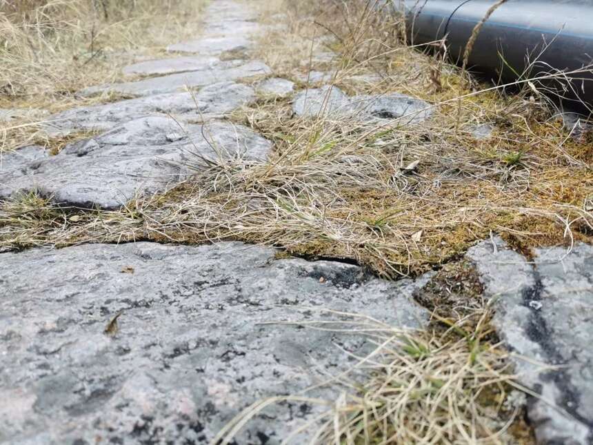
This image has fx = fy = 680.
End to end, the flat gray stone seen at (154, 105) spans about 0.7 m.
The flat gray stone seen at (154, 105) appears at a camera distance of 2.2 m.
